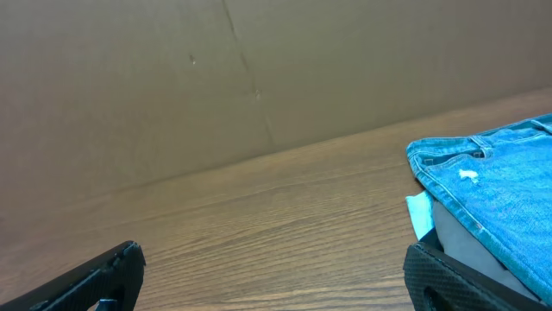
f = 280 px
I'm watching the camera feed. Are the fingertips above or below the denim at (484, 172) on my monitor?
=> The fingertips appear below the denim at (484, 172) in the 2D image.
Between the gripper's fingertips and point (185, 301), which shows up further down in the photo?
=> In the photo, point (185, 301) appears further down.
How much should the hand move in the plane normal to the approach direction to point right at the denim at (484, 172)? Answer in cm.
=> Shift 25.1 centimetres right and 8.6 centimetres down.
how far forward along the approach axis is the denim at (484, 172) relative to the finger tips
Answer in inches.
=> Looks like 8.8 inches.
